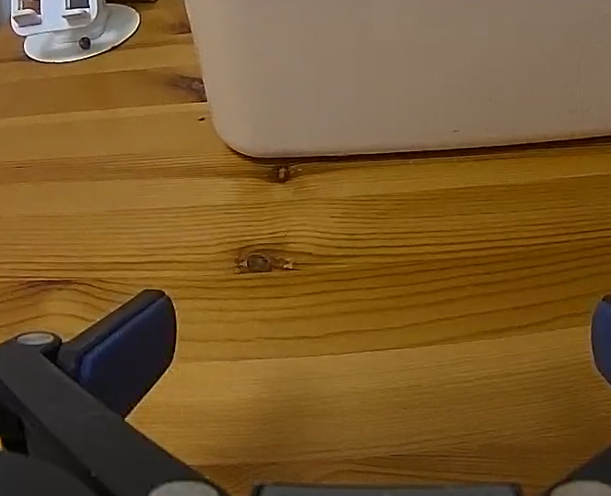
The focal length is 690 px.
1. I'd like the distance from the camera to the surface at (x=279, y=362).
27.7 centimetres
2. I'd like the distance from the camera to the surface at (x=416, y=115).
33.1 centimetres
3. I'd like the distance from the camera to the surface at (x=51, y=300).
30.7 centimetres
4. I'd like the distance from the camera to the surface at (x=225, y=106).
33.9 centimetres
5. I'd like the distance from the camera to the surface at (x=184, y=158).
37.9 centimetres
